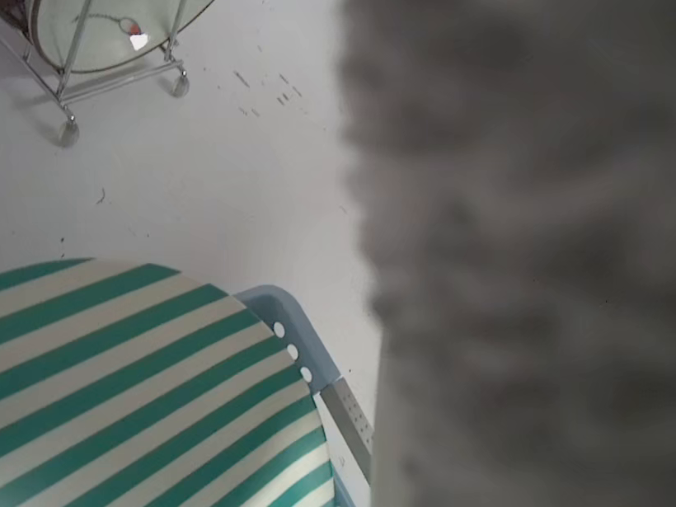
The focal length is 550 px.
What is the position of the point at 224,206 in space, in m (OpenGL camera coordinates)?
(-0.094, 0.037, -0.459)

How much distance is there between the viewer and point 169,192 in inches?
17.15

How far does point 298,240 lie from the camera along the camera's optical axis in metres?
0.48

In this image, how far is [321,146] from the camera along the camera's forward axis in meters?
0.57

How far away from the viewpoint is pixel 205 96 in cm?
50.9

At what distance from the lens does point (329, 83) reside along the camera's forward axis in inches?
25.09

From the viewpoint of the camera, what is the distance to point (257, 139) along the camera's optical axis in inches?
20.43

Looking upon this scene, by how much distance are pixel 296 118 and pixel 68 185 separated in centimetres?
24.8

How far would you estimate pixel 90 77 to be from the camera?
1.466ft

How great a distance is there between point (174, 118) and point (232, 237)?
11.7cm

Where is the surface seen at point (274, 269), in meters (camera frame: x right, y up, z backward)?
(-0.051, -0.011, -0.456)

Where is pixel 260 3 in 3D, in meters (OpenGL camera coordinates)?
(-0.090, 0.279, -0.641)

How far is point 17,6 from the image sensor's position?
309 mm

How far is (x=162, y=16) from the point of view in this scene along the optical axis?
39.8 cm

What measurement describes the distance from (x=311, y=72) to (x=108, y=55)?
0.28 m
